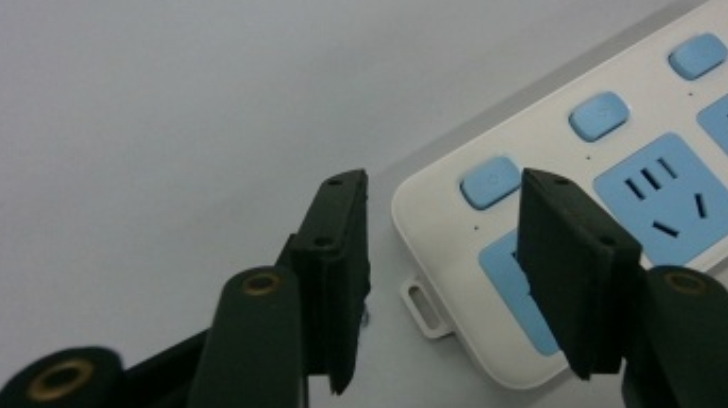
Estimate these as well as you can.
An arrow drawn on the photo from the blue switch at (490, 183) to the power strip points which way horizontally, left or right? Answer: right
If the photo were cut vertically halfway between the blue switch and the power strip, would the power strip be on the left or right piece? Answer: right
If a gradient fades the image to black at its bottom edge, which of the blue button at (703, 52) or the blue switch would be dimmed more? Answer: the blue switch
